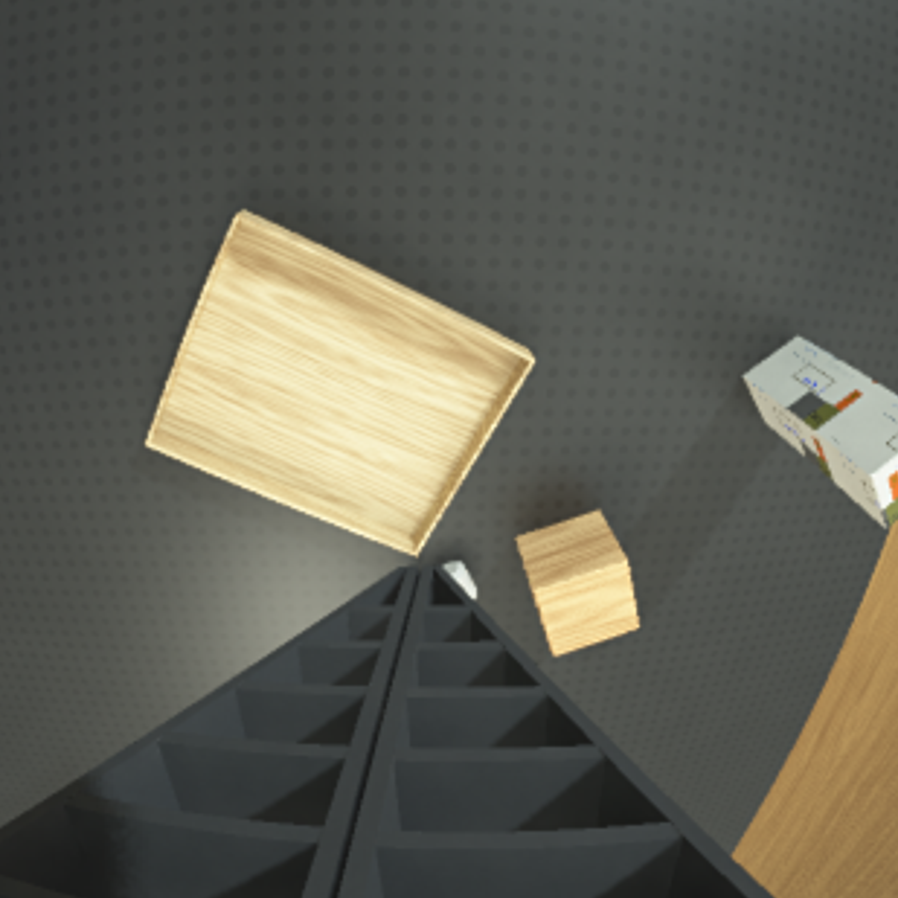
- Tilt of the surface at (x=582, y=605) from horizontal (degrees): 0
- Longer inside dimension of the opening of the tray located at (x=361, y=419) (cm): 14.5
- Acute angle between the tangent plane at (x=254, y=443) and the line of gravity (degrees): 90
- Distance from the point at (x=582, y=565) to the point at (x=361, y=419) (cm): 13.1
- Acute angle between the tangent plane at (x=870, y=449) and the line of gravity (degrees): 0
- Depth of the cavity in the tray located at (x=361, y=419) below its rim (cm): 1.5
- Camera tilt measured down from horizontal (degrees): 63
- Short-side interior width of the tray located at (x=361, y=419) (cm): 11.6
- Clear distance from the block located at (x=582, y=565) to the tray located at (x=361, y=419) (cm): 5.0
